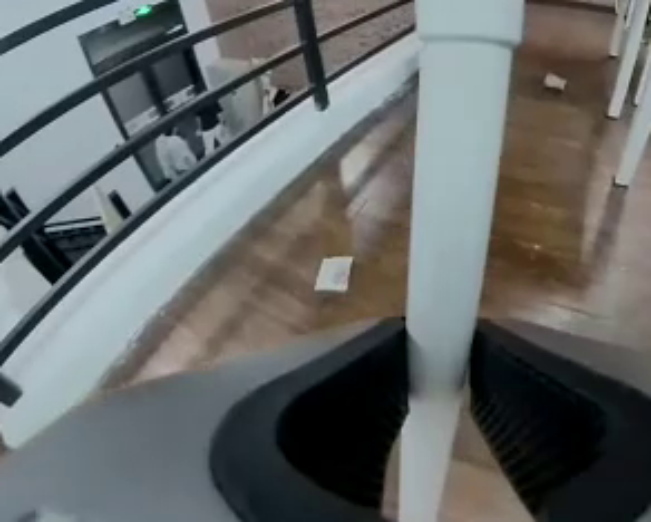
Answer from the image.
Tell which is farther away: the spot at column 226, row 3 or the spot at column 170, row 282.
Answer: The spot at column 226, row 3
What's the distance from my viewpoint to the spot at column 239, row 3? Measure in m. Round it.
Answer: 4.9 meters
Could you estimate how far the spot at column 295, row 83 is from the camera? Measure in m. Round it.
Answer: 5.5 meters
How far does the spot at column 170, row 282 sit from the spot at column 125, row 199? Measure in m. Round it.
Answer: 5.3 meters
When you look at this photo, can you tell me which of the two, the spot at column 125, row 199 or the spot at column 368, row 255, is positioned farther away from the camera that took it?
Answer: The spot at column 125, row 199
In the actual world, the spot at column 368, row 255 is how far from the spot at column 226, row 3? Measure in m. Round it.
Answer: 6.4 meters
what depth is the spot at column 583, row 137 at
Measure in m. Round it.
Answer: 1.0 meters
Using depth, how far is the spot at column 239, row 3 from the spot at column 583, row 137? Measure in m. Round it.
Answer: 6.1 meters
